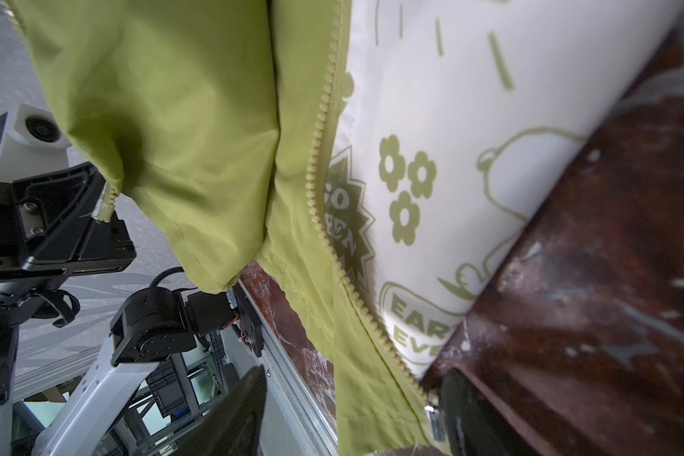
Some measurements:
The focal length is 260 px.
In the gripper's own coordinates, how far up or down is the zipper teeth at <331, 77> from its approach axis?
0.093 m up
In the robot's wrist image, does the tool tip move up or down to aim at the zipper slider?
down
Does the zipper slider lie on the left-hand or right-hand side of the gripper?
right
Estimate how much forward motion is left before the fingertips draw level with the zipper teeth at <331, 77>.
0.059 m
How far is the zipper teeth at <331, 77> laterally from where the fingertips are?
0.006 m left
